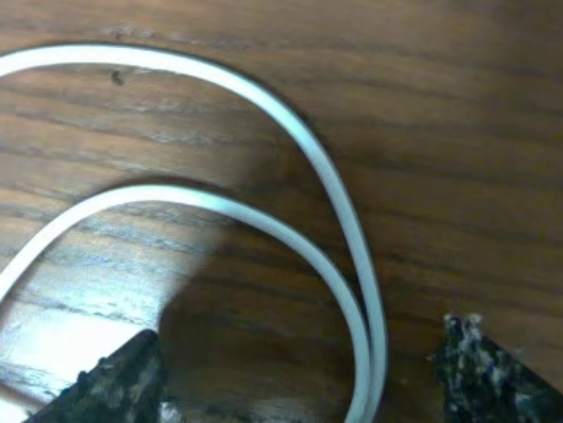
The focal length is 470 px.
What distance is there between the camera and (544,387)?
68 millimetres

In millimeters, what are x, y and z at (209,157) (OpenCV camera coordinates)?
(-15, -11, 96)

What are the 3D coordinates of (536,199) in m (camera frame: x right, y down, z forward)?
(0.051, -0.003, 0.094)

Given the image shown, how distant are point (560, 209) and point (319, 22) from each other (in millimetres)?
61

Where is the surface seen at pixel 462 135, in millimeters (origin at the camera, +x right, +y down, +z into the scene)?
(36, -15, 93)

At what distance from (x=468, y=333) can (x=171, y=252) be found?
0.061m

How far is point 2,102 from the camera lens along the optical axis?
0.096m

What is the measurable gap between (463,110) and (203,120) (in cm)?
5.2

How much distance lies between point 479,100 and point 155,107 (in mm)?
65

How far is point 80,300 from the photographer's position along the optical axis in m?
0.099

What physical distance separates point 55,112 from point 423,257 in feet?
0.265

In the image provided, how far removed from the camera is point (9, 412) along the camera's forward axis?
4.03 inches

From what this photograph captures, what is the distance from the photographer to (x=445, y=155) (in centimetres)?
9.3

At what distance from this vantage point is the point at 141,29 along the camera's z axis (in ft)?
0.307

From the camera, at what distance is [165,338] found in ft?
0.326

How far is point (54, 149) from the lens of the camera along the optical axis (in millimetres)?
97

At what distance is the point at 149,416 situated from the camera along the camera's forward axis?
3.79 inches

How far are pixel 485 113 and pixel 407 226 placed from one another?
1.07 inches
